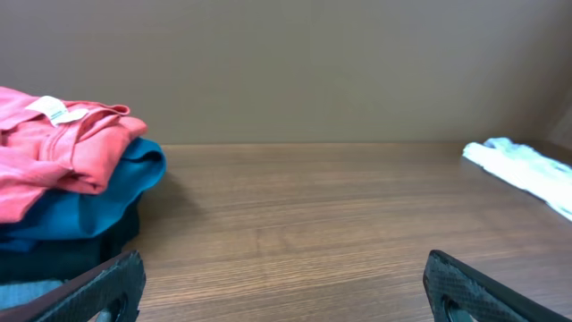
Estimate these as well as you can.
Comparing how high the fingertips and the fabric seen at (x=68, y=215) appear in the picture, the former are lower.
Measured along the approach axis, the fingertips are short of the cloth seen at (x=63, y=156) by 0.175 meters.
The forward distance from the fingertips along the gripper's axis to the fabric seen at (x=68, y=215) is 0.133 meters.
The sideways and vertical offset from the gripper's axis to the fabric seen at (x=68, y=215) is 0.189 meters left and 0.079 meters down.
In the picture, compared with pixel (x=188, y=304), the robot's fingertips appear higher.
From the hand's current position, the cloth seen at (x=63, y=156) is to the left.
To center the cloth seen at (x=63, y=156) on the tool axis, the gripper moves 0.211 meters left and 0.043 meters down.
